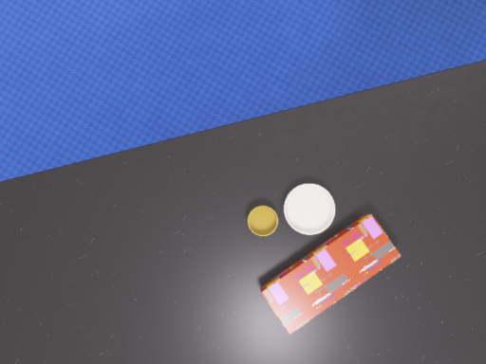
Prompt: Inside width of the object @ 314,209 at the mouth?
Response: 8.5 cm

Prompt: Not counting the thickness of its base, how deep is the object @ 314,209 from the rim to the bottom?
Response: 1.6 cm

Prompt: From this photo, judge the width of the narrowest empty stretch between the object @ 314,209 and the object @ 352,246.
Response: 2.1 cm

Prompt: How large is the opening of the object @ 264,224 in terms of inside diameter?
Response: 5.0 cm

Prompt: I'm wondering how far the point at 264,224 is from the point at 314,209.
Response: 9.4 cm

